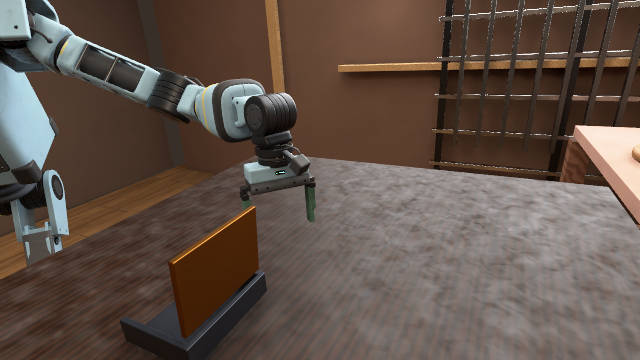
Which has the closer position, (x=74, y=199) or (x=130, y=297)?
(x=130, y=297)

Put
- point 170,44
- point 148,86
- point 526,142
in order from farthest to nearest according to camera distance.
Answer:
point 170,44
point 526,142
point 148,86

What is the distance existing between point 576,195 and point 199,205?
3.177 feet

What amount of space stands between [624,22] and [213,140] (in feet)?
9.880

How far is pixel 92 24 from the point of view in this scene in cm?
278.3

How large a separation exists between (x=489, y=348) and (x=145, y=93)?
0.785 meters

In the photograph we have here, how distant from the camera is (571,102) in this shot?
183.9 cm

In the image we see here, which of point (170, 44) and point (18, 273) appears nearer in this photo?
point (18, 273)

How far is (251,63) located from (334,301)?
2.564 metres

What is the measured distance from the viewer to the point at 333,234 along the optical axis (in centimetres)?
73.5

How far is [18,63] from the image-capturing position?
2.560 feet

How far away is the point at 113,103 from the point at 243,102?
9.874ft

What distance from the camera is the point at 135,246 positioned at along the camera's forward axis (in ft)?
2.394

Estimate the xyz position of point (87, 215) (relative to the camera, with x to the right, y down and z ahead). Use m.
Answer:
(-1.808, 0.276, 2.640)

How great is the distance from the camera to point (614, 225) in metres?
0.711

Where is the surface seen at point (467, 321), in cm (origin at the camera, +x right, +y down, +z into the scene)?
(21.3, 20.4, 49.0)

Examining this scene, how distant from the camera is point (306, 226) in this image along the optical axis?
2.538ft

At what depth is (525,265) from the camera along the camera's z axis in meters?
0.602

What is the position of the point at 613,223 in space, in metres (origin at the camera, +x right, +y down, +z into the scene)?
(0.621, 0.092, 0.719)

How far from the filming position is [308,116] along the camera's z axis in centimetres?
270.3

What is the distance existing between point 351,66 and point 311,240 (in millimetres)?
1833

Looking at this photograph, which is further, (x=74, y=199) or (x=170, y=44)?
(x=170, y=44)

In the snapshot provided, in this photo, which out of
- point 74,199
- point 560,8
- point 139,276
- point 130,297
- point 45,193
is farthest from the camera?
point 74,199
